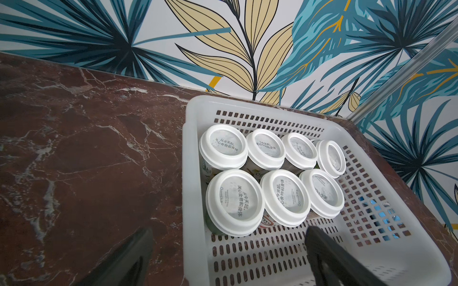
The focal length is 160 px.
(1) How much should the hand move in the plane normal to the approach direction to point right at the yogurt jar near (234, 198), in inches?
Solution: Go 0.3 inches to the right and 2.2 inches down.
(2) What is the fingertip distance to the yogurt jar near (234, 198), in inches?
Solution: Around 3.9 inches, I'd say.
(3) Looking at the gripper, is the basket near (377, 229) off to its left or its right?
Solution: Right, judging by the image.
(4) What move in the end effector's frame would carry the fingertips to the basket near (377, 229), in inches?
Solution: The fingertips will meet the basket near (377, 229) after a gripper-frame move of 10.1 inches to the right, 6.4 inches down and 4.7 inches forward.
